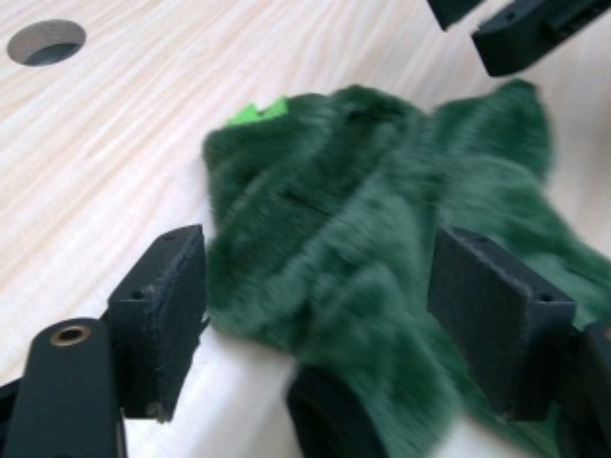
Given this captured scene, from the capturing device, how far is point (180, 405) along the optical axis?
155 millimetres

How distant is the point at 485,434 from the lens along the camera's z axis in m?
0.158

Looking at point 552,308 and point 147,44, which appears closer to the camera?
point 552,308

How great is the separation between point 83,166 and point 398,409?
7.43 inches

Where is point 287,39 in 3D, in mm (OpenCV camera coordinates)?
(-13, -127, 276)

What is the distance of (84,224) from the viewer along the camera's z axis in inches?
7.59

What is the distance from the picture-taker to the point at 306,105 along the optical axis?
0.185 metres

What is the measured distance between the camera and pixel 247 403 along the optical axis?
6.19 inches

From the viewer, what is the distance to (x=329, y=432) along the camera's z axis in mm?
123

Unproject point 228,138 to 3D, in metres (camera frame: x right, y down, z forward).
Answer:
(-0.036, -0.042, 0.189)

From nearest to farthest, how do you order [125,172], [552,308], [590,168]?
[552,308] < [125,172] < [590,168]

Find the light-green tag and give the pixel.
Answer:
[258,109]

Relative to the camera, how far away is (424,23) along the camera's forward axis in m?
0.292

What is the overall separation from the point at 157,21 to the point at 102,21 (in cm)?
3.8

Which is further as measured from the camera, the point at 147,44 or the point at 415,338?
the point at 147,44

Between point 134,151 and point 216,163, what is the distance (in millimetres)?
58

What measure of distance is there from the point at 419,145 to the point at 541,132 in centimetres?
4.7

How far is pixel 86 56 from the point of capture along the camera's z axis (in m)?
0.258
